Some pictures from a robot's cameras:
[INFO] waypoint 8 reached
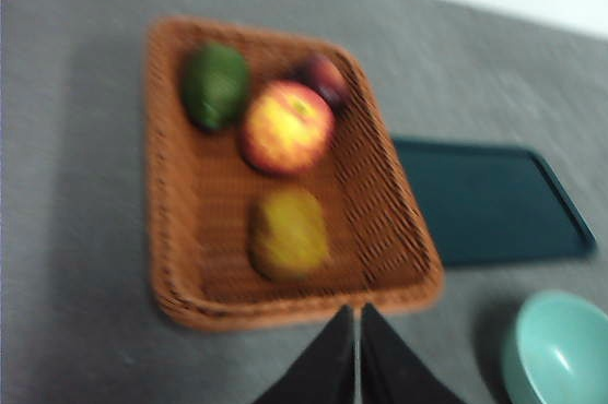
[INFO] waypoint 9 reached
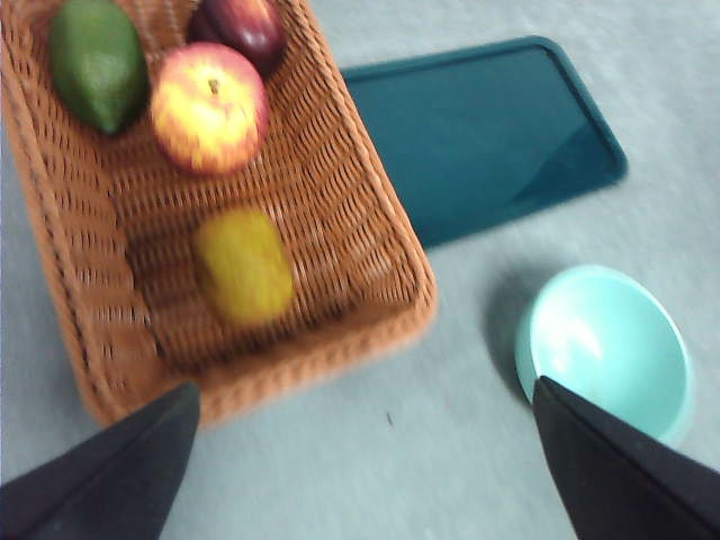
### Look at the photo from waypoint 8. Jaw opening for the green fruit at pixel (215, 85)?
About 2.1 inches.

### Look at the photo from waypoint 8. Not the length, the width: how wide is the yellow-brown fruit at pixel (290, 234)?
About 2.1 inches.

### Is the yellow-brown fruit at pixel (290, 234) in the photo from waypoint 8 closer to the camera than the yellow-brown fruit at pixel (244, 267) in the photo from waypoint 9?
No.

